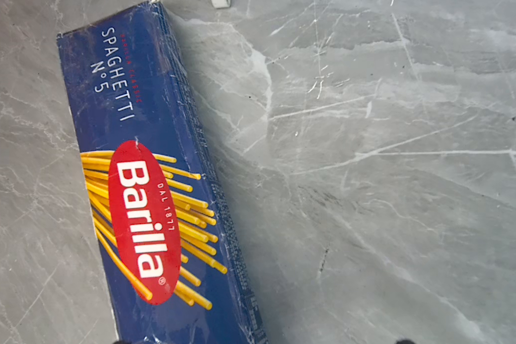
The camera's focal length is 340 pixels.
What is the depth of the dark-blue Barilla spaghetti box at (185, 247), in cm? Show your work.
Real span ~ 6.6 cm
Edge pixels: (105, 270), (234, 234)
Span in the image = sqrt((234 - 105)**2 + (270 - 234)**2) = 134 px
Depth = focal length * real span / span in the image = 340 * 6.6 / 134 = 16.7 cm
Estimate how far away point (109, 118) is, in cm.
19.3
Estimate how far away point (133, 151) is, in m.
0.184
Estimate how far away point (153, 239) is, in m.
0.167
